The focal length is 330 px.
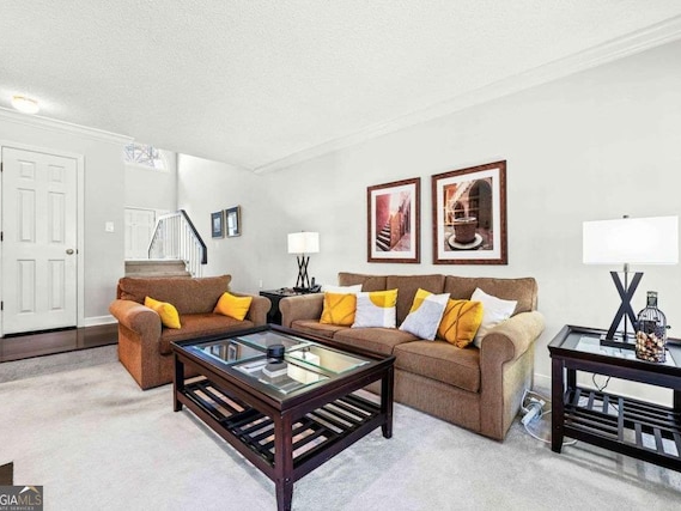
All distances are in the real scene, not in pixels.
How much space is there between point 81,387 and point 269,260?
113 inches

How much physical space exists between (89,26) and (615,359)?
3.53 m

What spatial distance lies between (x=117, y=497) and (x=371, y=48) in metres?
2.81

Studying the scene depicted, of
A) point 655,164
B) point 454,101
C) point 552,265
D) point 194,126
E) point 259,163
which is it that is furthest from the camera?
point 259,163

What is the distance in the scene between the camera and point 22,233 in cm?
395

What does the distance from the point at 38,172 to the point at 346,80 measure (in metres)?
3.89

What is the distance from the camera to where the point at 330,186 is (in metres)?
4.15

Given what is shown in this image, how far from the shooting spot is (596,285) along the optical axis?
7.41 feet

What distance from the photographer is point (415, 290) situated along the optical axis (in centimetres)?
288

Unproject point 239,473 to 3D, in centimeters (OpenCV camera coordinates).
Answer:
(-47, 102, 157)

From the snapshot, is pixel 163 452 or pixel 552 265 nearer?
pixel 163 452

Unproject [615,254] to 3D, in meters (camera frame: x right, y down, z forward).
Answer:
(1.43, -0.01, 1.69)

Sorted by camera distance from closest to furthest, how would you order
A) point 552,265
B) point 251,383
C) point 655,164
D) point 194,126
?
point 251,383, point 655,164, point 552,265, point 194,126

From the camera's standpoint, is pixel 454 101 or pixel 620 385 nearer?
pixel 620 385

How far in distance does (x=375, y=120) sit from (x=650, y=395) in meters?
3.12

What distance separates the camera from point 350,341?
2.53 meters

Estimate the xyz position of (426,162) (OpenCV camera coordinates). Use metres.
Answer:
(0.84, -0.90, 3.20)

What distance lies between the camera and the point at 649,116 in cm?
208

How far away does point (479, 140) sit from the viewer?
2852mm

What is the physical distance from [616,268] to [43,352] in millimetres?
4844

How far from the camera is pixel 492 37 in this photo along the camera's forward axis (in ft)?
6.97

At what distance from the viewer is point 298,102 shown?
3100mm
